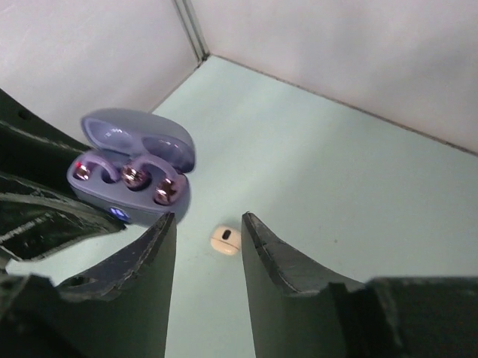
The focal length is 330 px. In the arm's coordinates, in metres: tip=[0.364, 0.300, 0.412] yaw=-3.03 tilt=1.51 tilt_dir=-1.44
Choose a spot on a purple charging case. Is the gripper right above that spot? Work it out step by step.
Purple charging case: pixel (128, 133)
Where the gripper would land: (290, 347)
Offset right in the picture ≈ -0.031 m
Offset up in the picture ≈ 0.036 m
Picture right, in the arm's axes = (cos(yaw), sin(yaw)) = (cos(-3.03), sin(-3.03)) = (-0.994, -0.111)
Picture up, in the arm's axes = (-sin(yaw), cos(yaw)) = (0.111, -0.994)
Move = offset right * picture right + offset up * picture up = -0.031 * (-0.994, -0.111) + 0.036 * (0.111, -0.994) = (0.035, -0.032) m
New position = tip + move = (0.364, 0.300) + (0.035, -0.032) = (0.399, 0.268) m
Distance to move = sqrt(0.035^2 + (-0.032)^2) = 0.047 m
Lined up (within 0.02 m)? 0.047 >= 0.02, so no
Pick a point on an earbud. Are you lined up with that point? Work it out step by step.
Earbud: pixel (137, 177)
Where the gripper would land: (290, 347)
Offset right in the picture ≈ -0.028 m
Offset up in the picture ≈ 0.016 m
Picture right, in the arm's axes = (cos(yaw), sin(yaw)) = (cos(-3.03), sin(-3.03)) = (-0.994, -0.111)
Picture up, in the arm's axes = (-sin(yaw), cos(yaw)) = (0.111, -0.994)
Move = offset right * picture right + offset up * picture up = -0.028 * (-0.994, -0.111) + 0.016 * (0.111, -0.994) = (0.030, -0.013) m
New position = tip + move = (0.364, 0.300) + (0.030, -0.013) = (0.394, 0.287) m
Distance to move = sqrt(0.030^2 + (-0.013)^2) = 0.033 m
Lined up (within 0.02 m)? 0.033 >= 0.02, so no
